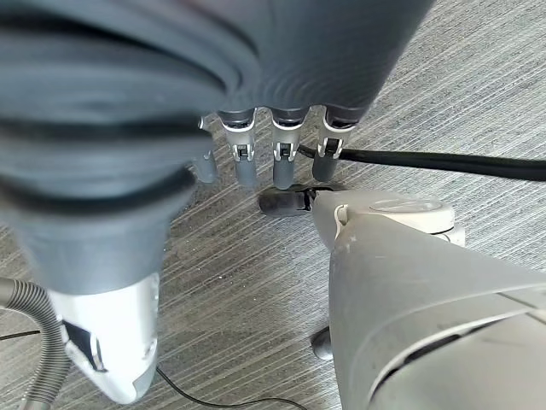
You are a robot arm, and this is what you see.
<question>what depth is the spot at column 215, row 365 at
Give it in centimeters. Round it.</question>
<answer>Approximately 64 cm.</answer>
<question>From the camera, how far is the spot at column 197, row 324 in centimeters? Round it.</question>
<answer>It's roughly 62 cm from the lens.</answer>
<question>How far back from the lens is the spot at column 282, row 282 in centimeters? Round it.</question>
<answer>Maybe 60 cm.</answer>
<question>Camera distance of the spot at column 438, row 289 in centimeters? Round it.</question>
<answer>11 cm from the camera.</answer>
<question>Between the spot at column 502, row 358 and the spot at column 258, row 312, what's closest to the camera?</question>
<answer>That would be the spot at column 502, row 358.</answer>
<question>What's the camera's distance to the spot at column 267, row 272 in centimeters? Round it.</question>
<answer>60 cm from the camera.</answer>
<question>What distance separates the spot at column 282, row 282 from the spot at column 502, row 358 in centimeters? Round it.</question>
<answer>That's roughly 53 cm.</answer>
